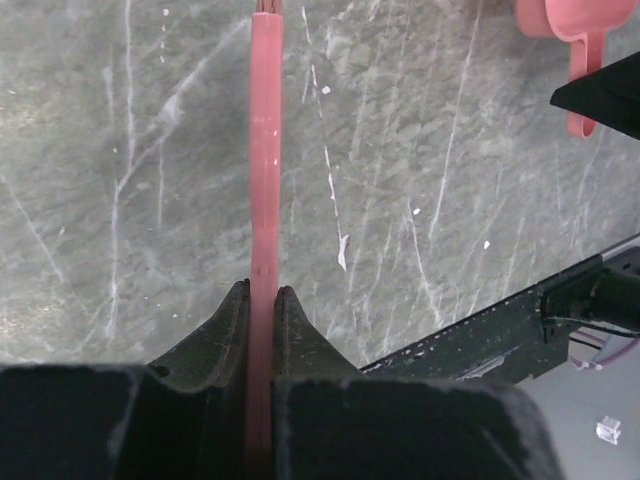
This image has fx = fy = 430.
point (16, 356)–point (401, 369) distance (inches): 13.2
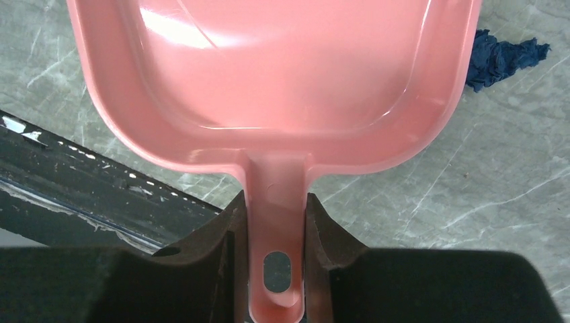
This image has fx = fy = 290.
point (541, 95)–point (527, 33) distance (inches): 1.9
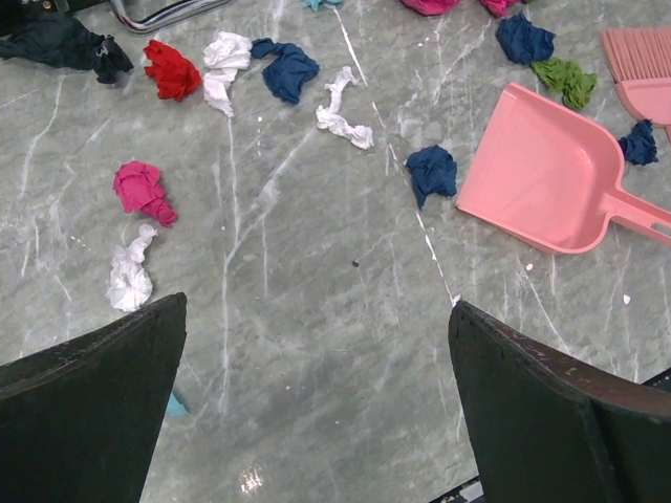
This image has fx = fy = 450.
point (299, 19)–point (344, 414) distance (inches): 13.0
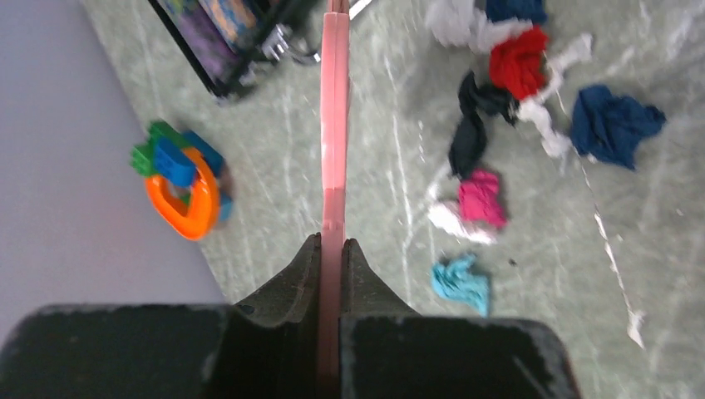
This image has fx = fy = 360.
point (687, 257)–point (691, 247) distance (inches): 0.3
